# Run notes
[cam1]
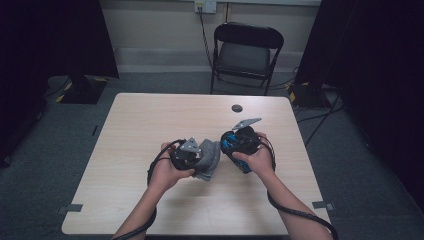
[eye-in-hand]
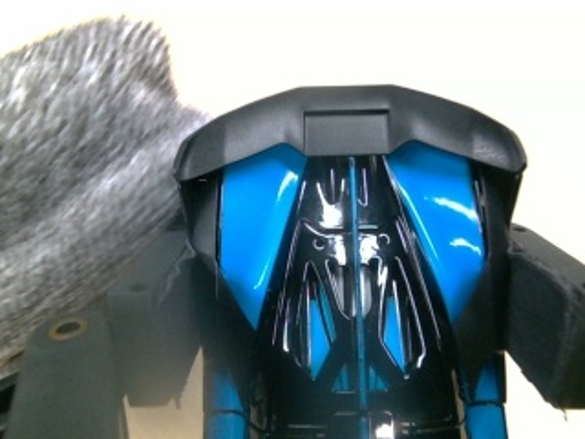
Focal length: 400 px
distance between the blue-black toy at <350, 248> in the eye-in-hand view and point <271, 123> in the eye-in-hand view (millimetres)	27
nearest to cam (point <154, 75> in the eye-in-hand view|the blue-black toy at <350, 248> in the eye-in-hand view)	blue-black toy at <350, 248> in the eye-in-hand view
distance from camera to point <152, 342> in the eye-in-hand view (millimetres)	62
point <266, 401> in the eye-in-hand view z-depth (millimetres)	75
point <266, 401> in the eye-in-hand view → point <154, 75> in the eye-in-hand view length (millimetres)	84
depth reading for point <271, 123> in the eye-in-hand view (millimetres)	73
